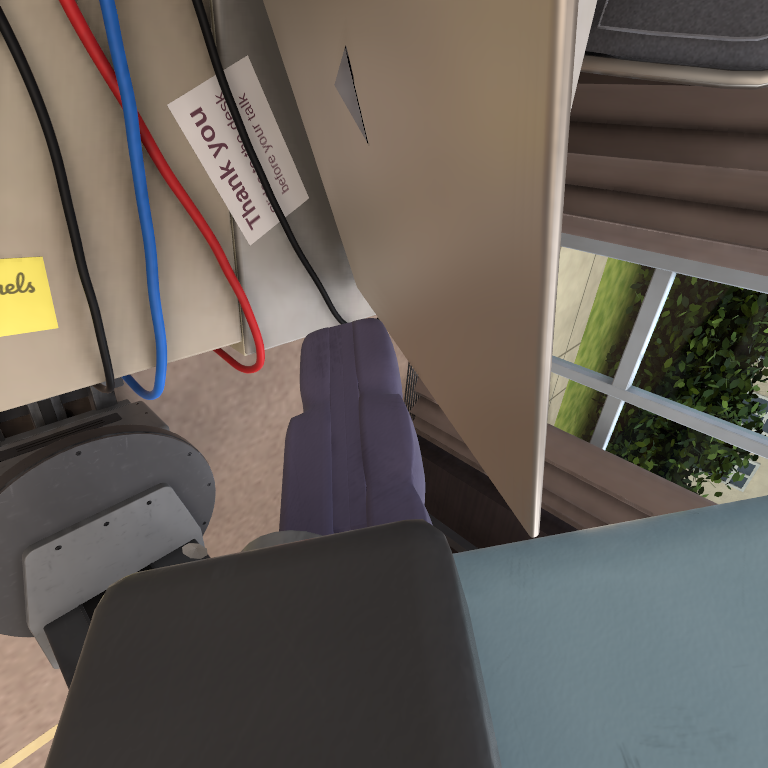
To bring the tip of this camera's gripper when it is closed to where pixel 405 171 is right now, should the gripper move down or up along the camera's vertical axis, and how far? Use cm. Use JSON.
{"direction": "up", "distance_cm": 6.0}

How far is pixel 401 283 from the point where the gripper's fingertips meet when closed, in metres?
0.112

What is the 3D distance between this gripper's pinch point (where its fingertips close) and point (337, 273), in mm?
251

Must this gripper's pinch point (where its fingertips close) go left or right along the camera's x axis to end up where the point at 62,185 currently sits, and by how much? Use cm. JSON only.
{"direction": "left", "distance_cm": 13.8}

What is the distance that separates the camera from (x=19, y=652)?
1.088 m

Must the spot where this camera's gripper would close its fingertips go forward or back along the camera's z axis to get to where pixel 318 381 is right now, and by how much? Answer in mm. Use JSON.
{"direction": "back", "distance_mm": 18}

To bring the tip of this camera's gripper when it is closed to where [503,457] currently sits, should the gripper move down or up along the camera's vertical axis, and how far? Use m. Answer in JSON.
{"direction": "down", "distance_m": 0.041}

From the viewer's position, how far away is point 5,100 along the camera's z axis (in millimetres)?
185

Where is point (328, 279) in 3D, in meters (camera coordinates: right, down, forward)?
(-0.043, -0.082, 0.351)

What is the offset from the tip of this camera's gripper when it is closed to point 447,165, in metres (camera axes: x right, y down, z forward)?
(0.025, -0.048, 0.001)

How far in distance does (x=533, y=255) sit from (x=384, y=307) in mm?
196

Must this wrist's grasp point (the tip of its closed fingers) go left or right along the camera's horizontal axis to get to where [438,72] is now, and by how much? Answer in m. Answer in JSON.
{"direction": "right", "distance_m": 0.021}

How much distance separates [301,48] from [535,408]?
191 mm

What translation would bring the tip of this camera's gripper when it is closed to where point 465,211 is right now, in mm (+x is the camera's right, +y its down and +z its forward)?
(30, -36, 3)

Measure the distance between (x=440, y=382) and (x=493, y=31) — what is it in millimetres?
169

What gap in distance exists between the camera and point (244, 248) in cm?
28.8

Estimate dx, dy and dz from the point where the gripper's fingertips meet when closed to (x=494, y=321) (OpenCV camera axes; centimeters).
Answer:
(4.1, -0.9, 1.7)

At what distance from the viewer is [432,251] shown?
15.9cm

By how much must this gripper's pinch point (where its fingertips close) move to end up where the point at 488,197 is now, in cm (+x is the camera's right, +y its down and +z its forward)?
(3.3, -3.4, -1.2)

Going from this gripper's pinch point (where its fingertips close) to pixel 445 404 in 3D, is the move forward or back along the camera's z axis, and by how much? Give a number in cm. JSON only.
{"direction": "forward", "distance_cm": 13.1}
